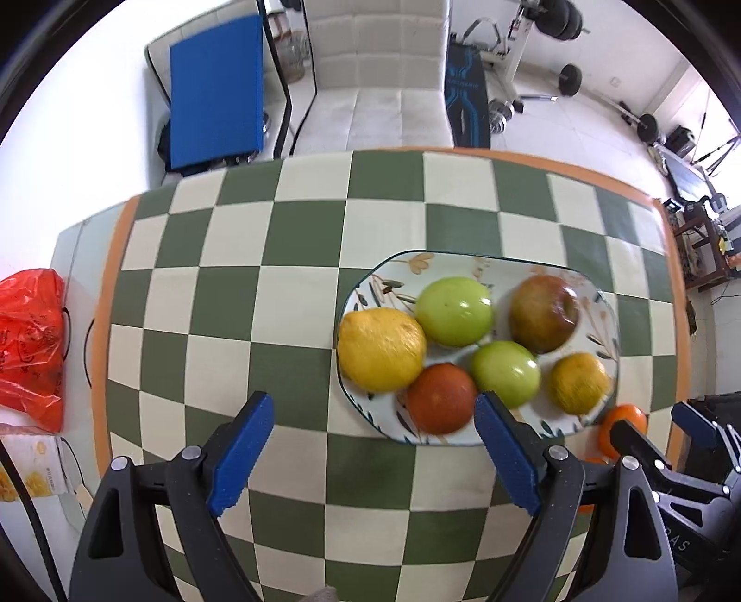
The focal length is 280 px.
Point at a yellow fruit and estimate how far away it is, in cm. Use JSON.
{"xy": [382, 346], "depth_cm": 17.8}
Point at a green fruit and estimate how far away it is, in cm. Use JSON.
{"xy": [454, 310], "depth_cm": 19.2}
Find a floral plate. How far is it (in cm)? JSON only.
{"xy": [402, 277], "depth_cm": 24.0}
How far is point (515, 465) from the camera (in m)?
0.077
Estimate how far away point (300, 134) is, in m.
0.642
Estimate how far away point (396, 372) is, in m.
0.182
